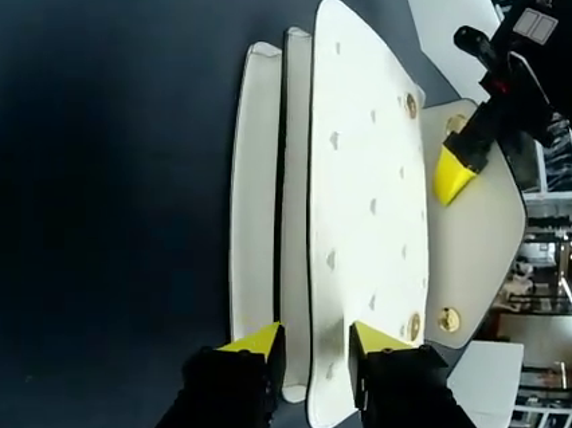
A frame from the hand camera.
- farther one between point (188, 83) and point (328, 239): point (188, 83)
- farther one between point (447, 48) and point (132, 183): point (447, 48)
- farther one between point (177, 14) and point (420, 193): point (420, 193)
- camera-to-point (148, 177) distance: 11 cm
